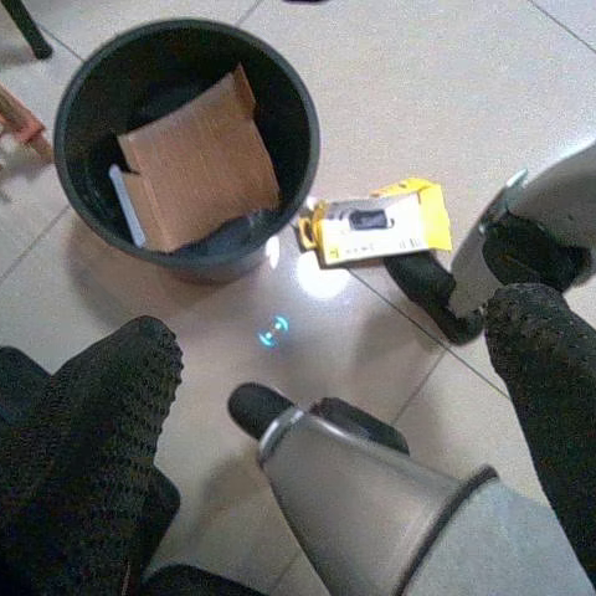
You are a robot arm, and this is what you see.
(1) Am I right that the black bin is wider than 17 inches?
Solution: no
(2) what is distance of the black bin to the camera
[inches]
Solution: Somewhere near 21.8 inches.
